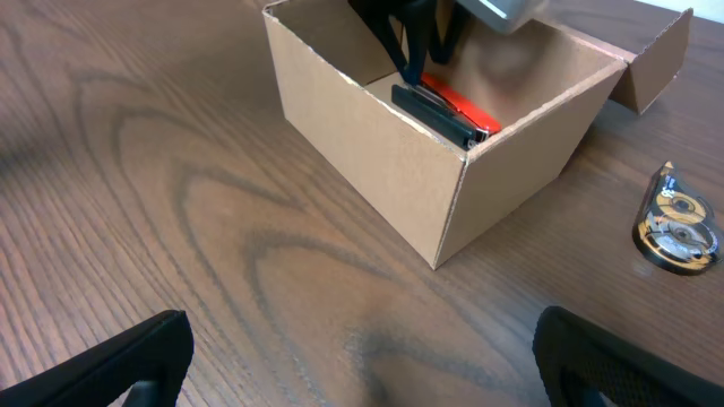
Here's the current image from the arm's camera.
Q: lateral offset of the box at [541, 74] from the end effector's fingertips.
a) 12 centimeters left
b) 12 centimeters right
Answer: b
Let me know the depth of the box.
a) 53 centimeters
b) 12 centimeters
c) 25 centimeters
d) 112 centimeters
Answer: c
